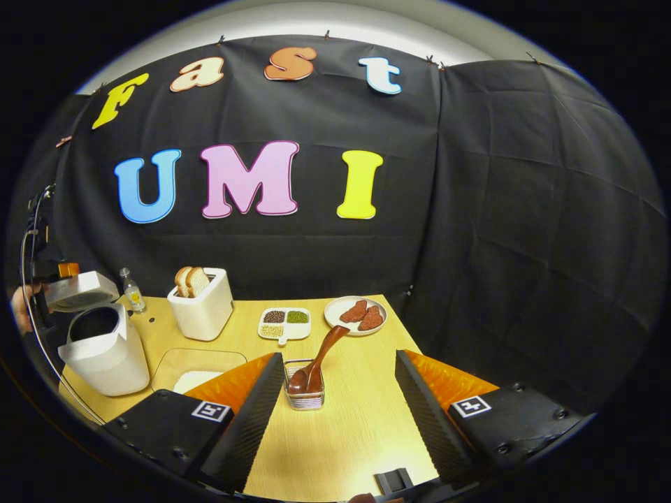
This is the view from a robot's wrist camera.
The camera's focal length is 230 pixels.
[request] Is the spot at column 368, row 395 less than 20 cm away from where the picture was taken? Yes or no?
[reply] no
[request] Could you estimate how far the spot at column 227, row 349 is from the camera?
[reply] 50.7 cm
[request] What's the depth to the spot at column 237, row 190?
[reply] 73.0 cm
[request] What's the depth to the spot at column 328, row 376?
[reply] 44.1 cm
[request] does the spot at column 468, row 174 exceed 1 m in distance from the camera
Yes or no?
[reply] no
